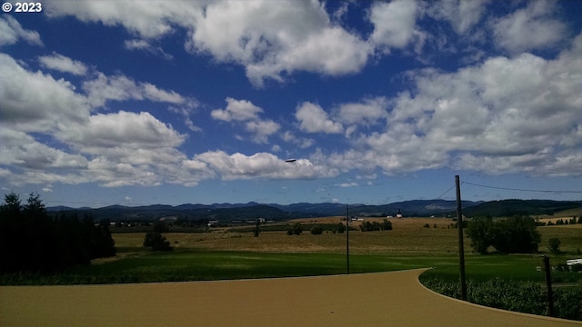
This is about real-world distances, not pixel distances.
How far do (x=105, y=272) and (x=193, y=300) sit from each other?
937 inches

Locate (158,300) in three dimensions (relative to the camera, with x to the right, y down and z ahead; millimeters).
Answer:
(-6724, 6955, 21328)

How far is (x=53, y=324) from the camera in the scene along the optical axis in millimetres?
15453

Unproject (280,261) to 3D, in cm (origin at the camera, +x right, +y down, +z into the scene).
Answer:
(-137, 1283, 5506)

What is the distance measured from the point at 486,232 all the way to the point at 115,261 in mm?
57797

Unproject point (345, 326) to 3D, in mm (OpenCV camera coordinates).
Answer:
(2032, 6129, 15758)

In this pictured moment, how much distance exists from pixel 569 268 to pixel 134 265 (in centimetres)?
4503

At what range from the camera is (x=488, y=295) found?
2217 centimetres

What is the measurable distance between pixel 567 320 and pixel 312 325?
33.0 ft

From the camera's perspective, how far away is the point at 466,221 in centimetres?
7519

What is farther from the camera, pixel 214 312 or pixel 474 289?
pixel 474 289

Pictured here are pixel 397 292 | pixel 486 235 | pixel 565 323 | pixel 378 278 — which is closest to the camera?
pixel 565 323

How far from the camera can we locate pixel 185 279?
32781 millimetres

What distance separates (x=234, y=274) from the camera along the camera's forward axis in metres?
38.5

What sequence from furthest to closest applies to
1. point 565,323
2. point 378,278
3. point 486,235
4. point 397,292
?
point 486,235, point 378,278, point 397,292, point 565,323

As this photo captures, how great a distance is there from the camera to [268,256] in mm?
63344

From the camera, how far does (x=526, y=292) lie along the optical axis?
22.1 metres

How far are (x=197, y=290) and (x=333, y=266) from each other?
81.3 ft

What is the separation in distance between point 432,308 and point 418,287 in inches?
283

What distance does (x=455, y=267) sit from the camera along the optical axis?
43281mm

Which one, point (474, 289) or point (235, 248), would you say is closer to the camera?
point (474, 289)

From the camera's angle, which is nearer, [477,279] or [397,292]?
[397,292]
